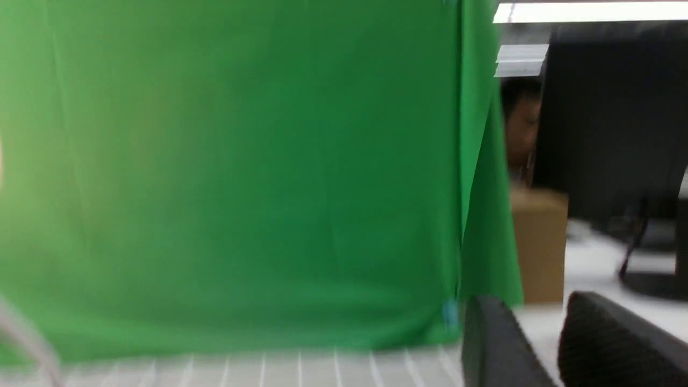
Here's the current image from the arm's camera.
farther from camera: the black screen at (613, 123) than the brown box at (538, 247)?
Yes.
Is the point at (564, 165) more remote from the camera than the point at (494, 269)?
Yes.
What's the depth to the point at (168, 206)? Answer in a sentence.
That's 59.9 cm.
How far into the scene is the point at (185, 269), counting from the camera? Tell me briefly.
Around 62.6 cm.
What's the camera's distance to the point at (171, 205)? Answer in a sentence.
It's about 59.9 cm away.
